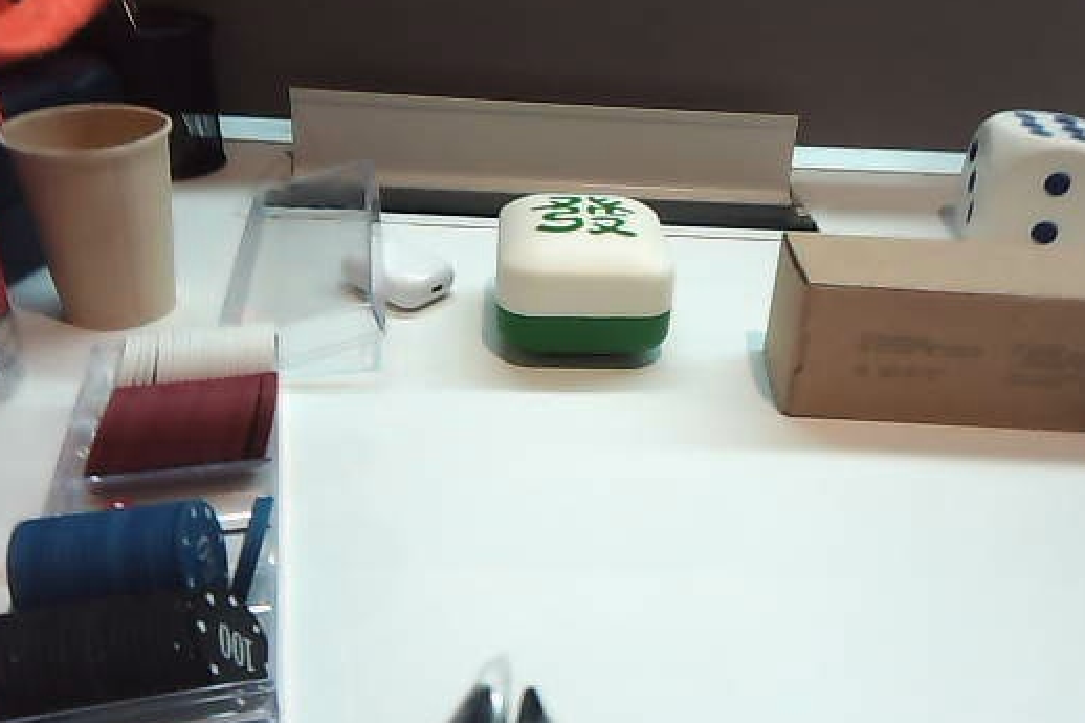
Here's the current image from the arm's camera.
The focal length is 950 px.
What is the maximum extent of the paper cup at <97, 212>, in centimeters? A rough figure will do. about 11 centimeters
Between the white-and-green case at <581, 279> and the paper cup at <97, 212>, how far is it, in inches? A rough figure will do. about 9 inches
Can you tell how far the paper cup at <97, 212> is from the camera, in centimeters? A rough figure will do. about 44 centimeters
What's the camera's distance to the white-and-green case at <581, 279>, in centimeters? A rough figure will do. about 44 centimeters
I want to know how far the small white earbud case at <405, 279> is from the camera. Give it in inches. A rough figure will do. about 20 inches
